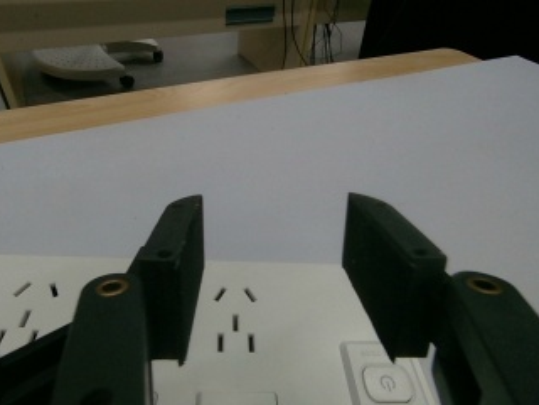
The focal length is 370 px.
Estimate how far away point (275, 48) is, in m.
1.63
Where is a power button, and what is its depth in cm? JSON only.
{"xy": [388, 382], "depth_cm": 14.2}
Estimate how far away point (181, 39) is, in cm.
216.0
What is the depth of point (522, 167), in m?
0.31
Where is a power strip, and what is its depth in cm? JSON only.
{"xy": [285, 348], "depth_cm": 15.0}
